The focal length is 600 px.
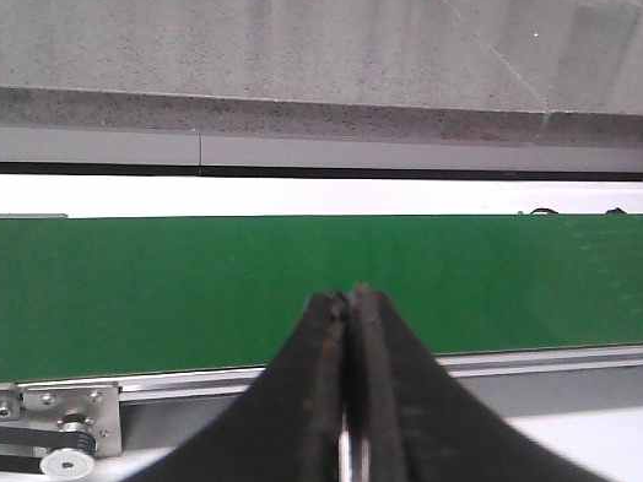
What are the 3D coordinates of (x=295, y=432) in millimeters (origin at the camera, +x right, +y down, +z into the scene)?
(-3, 22, 72)

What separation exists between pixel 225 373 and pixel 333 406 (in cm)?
29.7

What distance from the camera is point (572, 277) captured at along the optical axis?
0.462 meters

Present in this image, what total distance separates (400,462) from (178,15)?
782mm

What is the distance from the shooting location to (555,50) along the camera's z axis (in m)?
0.810

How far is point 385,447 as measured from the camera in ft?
0.240

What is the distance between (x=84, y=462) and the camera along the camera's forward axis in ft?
1.157

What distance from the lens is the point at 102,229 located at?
45.3 centimetres

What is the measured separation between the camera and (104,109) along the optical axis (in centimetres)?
58.3

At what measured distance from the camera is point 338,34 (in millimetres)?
772

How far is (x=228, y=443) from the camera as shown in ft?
0.230

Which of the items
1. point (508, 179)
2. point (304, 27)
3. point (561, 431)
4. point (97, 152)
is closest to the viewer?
point (561, 431)

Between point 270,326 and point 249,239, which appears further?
point 249,239

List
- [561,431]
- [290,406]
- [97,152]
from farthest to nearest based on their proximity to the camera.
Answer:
[97,152] → [561,431] → [290,406]

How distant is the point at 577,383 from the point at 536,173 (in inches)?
12.23

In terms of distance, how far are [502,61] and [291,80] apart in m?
0.295

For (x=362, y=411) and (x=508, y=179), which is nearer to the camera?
(x=362, y=411)

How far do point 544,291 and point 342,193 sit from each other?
260mm

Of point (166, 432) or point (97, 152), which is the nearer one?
point (166, 432)

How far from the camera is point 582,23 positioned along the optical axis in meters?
0.938

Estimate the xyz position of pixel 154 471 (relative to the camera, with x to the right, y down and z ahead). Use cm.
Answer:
(-1.7, 2.3, 6.5)

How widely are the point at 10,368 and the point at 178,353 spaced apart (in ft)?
0.296

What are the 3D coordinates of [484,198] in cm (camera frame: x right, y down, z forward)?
(18.2, -4.8, 66.5)
